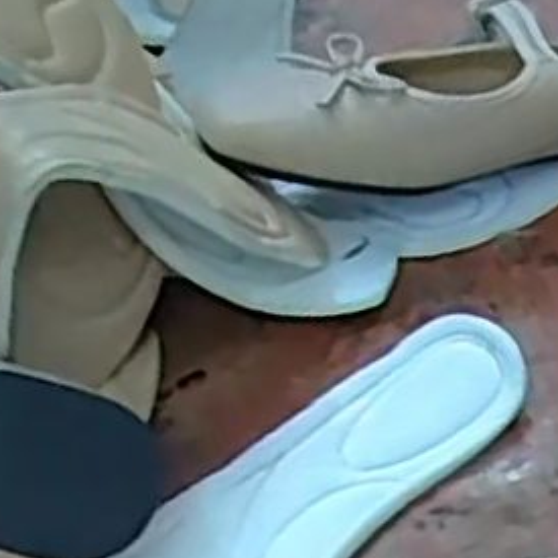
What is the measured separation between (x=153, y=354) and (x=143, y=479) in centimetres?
7.1

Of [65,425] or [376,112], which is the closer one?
[65,425]

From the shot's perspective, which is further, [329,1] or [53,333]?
[329,1]

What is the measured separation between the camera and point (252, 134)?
1.674ft

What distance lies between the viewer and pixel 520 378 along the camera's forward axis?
47.5cm

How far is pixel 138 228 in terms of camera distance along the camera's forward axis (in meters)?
0.498

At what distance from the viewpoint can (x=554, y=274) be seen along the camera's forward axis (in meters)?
0.535

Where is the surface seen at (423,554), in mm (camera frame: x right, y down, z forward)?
(49, 94, 442)

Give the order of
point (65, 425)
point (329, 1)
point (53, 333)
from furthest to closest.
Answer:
1. point (329, 1)
2. point (53, 333)
3. point (65, 425)

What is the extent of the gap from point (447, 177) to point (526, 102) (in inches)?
1.79

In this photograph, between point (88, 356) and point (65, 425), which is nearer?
point (65, 425)

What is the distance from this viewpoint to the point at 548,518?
0.442m

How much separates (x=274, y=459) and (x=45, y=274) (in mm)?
105

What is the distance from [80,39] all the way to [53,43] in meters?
0.015

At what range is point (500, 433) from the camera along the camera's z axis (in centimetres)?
46.9

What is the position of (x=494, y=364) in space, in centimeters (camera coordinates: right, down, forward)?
(8.1, 3.2, 48.2)

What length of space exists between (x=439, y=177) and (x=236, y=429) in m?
0.137

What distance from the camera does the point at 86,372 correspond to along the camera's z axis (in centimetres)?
48.9

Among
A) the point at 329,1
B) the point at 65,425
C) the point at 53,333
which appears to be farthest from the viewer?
the point at 329,1

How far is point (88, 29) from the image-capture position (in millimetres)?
514

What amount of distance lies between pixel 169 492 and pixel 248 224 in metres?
0.098

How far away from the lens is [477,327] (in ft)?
1.617

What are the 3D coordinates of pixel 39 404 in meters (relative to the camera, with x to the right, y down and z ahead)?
(-0.076, 0.040, 0.428)
